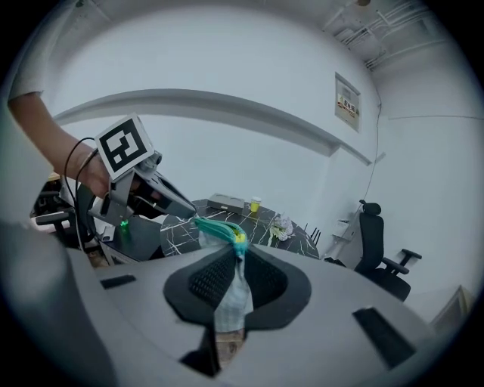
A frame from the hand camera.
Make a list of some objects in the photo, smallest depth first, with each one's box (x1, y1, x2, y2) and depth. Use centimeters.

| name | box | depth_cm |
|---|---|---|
| gray box | [207, 194, 245, 214] | 72.5 |
| yellow cup | [250, 197, 262, 212] | 79.8 |

